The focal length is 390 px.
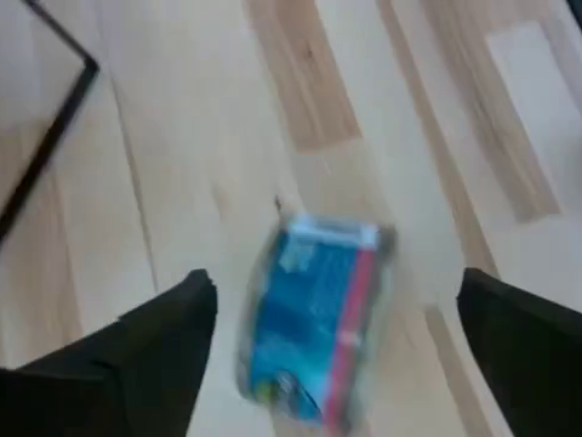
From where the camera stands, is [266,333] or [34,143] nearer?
[266,333]

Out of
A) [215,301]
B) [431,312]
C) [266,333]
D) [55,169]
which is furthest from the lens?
[55,169]

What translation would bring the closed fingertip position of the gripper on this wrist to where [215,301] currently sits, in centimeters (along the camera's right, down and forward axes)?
(-3.3, 0.2, -0.5)

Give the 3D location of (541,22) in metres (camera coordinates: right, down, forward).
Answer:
(0.146, -0.114, 0.224)

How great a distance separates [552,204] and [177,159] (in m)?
0.21

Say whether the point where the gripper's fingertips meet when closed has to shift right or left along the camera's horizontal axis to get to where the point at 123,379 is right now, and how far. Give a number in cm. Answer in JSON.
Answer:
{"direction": "left", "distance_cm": 3.9}

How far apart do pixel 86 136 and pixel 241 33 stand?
111 mm

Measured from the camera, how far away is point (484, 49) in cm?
22.4

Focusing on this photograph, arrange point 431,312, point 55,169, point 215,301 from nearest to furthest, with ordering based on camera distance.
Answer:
point 215,301
point 431,312
point 55,169

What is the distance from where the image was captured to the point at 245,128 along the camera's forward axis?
0.23m

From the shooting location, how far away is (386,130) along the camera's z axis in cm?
21.9

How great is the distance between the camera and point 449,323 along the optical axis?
195 mm

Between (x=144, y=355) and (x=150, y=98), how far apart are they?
0.661ft

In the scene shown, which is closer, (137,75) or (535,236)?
(535,236)

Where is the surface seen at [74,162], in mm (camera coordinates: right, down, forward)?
(-126, -33, 231)

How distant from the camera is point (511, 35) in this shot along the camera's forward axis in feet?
0.73

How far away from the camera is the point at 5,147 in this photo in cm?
23.7

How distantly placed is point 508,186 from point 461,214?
0.099ft

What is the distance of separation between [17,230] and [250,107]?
0.493 ft

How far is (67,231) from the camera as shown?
0.730ft

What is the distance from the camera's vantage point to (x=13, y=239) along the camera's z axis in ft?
0.74

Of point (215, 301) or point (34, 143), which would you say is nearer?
point (215, 301)

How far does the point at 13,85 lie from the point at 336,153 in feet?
0.67

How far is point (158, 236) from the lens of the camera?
0.22 m

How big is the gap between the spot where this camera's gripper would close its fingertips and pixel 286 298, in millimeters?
28

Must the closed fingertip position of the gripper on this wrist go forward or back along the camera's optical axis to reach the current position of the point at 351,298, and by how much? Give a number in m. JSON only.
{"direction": "forward", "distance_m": 0.020}

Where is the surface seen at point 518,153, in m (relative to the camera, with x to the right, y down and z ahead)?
(0.124, -0.035, 0.210)
